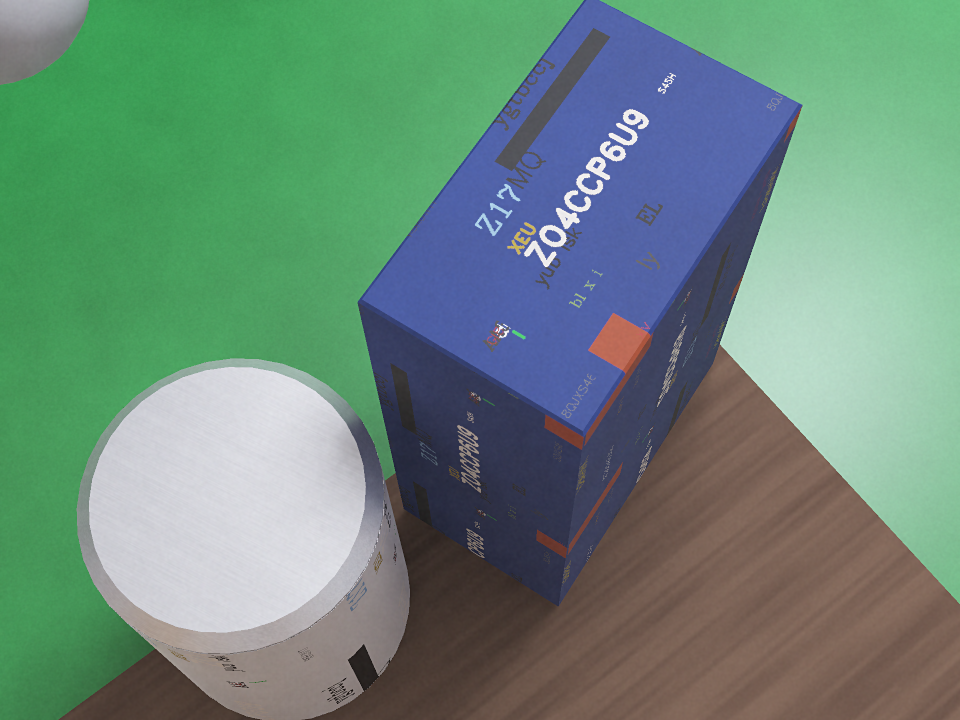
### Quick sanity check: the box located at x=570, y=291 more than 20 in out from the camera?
nope

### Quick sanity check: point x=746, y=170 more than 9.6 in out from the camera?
yep

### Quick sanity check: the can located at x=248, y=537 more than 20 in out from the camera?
nope

